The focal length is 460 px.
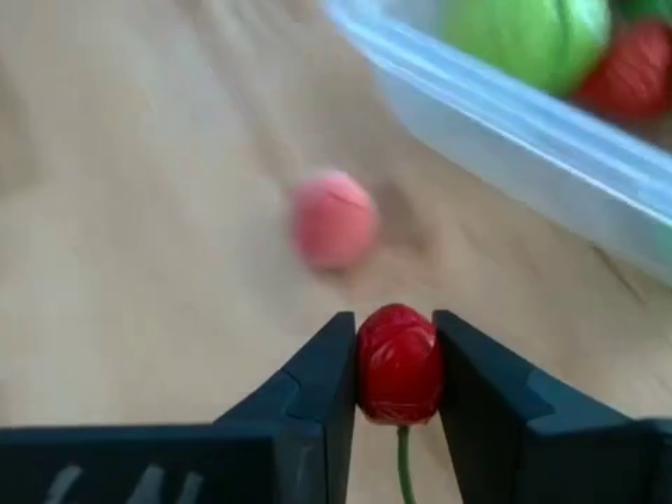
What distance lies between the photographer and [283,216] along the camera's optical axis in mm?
169

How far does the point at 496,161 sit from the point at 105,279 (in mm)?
145

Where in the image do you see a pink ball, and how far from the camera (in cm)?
(335, 219), 14.0 cm

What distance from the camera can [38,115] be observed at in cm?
20.3

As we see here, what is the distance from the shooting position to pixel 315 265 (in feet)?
0.48

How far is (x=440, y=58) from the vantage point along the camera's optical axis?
4.94 inches

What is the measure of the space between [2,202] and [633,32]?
0.791ft

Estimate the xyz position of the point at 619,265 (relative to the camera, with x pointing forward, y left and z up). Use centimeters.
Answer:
(14.6, -9.4, -0.4)

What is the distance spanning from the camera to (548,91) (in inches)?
5.60

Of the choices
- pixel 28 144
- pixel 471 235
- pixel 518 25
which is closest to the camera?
pixel 518 25

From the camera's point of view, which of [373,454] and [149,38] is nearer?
[373,454]

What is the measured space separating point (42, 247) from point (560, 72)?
7.75 inches

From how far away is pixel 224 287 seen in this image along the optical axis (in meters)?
0.16

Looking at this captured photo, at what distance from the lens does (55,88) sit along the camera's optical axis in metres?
0.21

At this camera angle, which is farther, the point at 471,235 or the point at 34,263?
the point at 34,263

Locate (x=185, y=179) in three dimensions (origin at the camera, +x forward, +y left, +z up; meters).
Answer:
(0.180, 0.059, 0.028)

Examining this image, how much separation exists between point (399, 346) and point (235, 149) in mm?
123

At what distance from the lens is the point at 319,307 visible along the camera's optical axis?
0.509ft
